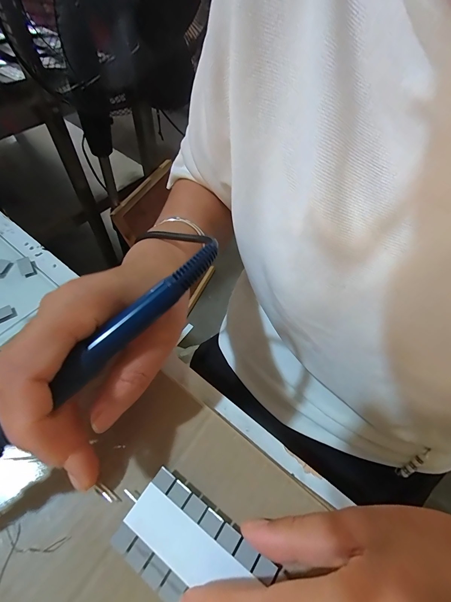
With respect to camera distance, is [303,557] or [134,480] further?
[134,480]

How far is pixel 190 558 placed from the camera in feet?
0.459

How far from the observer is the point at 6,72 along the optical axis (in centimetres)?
63.0

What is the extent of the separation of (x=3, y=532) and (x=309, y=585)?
148mm

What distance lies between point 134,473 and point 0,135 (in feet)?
2.378

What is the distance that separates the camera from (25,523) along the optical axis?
148 mm

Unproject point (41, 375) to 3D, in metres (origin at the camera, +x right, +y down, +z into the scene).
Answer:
(-0.072, 0.029, 0.112)

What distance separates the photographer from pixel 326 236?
7.25 inches

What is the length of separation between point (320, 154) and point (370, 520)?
19.0cm

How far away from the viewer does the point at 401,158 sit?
15.1 centimetres

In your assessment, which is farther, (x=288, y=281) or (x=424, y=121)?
(x=288, y=281)

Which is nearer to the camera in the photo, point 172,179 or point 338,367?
point 338,367

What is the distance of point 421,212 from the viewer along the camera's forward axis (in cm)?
15.6

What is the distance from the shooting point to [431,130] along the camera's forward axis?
0.461 ft

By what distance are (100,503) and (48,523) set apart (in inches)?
1.01

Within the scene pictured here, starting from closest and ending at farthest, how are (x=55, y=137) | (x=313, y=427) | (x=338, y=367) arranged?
(x=338, y=367) < (x=313, y=427) < (x=55, y=137)

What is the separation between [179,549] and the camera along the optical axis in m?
0.142

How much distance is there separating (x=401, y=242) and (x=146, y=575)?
8.49 inches

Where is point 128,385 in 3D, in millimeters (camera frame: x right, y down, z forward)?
(-47, 41, 139)

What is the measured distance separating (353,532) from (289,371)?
185 millimetres

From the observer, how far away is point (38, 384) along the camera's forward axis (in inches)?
4.38

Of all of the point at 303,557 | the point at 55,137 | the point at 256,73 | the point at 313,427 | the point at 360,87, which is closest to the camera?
the point at 303,557

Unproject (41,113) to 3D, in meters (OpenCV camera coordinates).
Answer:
(-0.382, -0.389, 0.601)
